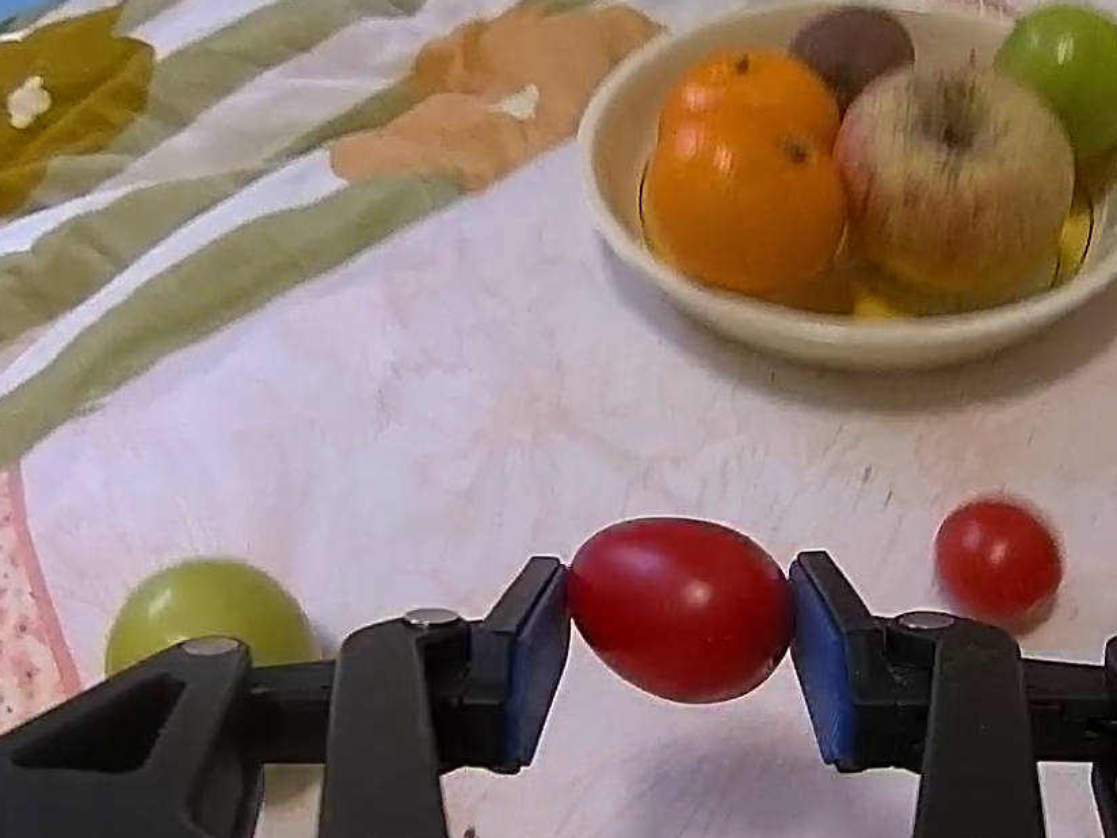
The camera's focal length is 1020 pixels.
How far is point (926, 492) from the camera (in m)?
0.27
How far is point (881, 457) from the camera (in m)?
0.28
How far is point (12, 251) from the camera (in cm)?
65.2
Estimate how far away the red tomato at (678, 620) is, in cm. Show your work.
Real span ≈ 2.7 cm
Edge pixels: (678, 518), (678, 703)
Span in the image = 703 − 518 = 185 px
Depth = focal length × real span / span in the image = 1020 × 2.7 / 185 = 14.9 cm
